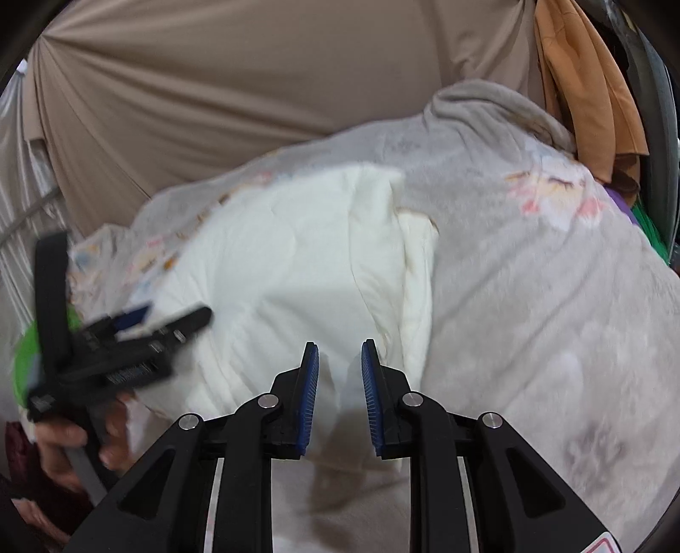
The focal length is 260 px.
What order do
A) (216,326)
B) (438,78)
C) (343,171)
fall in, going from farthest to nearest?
(438,78), (343,171), (216,326)

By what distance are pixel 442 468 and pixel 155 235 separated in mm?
822

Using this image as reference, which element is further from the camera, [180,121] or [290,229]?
[180,121]

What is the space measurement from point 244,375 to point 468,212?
1.071ft

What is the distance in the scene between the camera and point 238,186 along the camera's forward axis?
57.9 cm

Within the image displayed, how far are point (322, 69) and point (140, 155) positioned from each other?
0.608 meters

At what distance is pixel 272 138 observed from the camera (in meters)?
0.622

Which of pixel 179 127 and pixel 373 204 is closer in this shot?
pixel 373 204

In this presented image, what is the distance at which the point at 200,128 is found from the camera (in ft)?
1.809

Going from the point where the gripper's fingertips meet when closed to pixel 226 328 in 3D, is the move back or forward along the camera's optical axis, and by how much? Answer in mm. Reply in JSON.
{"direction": "forward", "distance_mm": 33}

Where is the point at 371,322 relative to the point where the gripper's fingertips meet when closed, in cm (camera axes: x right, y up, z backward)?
(1.5, 1.7, -1.3)

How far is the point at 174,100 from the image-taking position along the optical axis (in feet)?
1.517

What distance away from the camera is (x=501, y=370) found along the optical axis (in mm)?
168

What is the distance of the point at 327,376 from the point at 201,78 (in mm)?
723

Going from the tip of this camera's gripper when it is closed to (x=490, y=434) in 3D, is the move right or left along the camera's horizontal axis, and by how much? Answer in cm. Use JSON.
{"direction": "right", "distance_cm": 4.0}

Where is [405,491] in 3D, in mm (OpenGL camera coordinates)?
(42, -134, -130)

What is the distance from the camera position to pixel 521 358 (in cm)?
16.6

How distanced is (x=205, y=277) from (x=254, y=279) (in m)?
0.064

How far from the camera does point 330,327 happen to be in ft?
0.470

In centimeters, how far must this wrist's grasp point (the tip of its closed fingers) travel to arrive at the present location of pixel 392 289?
5.3

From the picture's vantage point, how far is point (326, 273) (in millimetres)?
156

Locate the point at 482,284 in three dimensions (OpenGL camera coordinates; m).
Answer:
(0.137, 0.001, -0.231)

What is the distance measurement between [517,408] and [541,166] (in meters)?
0.424

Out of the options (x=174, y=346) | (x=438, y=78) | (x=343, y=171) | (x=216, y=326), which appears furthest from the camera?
(x=438, y=78)

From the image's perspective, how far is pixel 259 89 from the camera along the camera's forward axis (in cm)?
49.3

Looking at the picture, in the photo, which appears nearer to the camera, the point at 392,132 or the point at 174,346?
the point at 174,346

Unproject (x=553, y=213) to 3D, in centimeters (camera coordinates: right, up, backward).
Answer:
(29.5, 10.0, -26.8)
